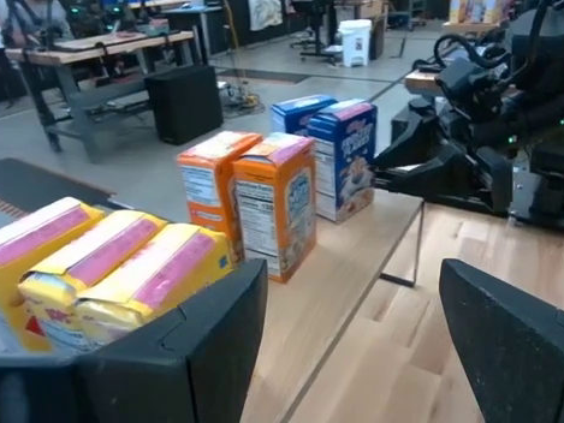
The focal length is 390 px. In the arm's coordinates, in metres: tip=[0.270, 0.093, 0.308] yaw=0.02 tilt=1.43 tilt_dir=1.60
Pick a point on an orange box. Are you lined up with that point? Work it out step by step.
Orange box: at (274, 170)
Going straight down, the gripper lands: below the picture
Gap right in the picture ≈ -0.051 m
Gap up in the picture ≈ 0.194 m
Picture right, in the arm's axes = (cos(yaw), sin(yaw)) = (cos(0.02), sin(0.02)) = (1.000, 0.020)
Picture up, in the arm's axes = (-sin(yaw), cos(yaw)) = (-0.020, 1.000)
Move = gap right * picture right + gap up * picture up = -0.051 * (1.000, 0.020) + 0.194 * (-0.020, 1.000) = (-0.055, 0.193) m
Target = tip + move = (0.270, 0.093) + (-0.055, 0.193) = (0.215, 0.286) m
Length of the move = sqrt((-0.055)^2 + 0.193^2) = 0.201 m
Lined up (within 0.02 m)? 0.201 >= 0.02, so no
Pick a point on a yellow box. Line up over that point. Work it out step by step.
Yellow box: at (87, 260)
Going straight down, the gripper lands: below the picture
Gap right in the picture ≈ -0.135 m
Gap up in the picture ≈ 0.077 m
Picture right, in the arm's axes = (cos(yaw), sin(yaw)) = (cos(0.02), sin(0.02)) = (1.000, 0.020)
Picture up, in the arm's axes = (-sin(yaw), cos(yaw)) = (-0.020, 1.000)
Move = gap right * picture right + gap up * picture up = -0.135 * (1.000, 0.020) + 0.077 * (-0.020, 1.000) = (-0.137, 0.074) m
Target = tip + move = (0.270, 0.093) + (-0.137, 0.074) = (0.133, 0.167) m
Length of the move = sqrt((-0.137)^2 + 0.074^2) = 0.156 m
Lined up already (within 0.02 m)? 0.156 >= 0.02, so no
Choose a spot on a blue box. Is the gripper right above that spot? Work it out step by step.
Blue box: at (343, 124)
Going straight down, the gripper lands: below the picture
Gap right in the picture ≈ 0.007 m
Gap up in the picture ≈ 0.303 m
Picture right, in the arm's axes = (cos(yaw), sin(yaw)) = (cos(0.02), sin(0.02)) = (1.000, 0.020)
Picture up, in the arm's axes = (-sin(yaw), cos(yaw)) = (-0.020, 1.000)
Move = gap right * picture right + gap up * picture up = 0.007 * (1.000, 0.020) + 0.303 * (-0.020, 1.000) = (0.001, 0.303) m
Target = tip + move = (0.270, 0.093) + (0.001, 0.303) = (0.271, 0.396) m
Length of the move = sqrt(0.001^2 + 0.303^2) = 0.303 m
Lined up (within 0.02 m)? 0.303 >= 0.02, so no
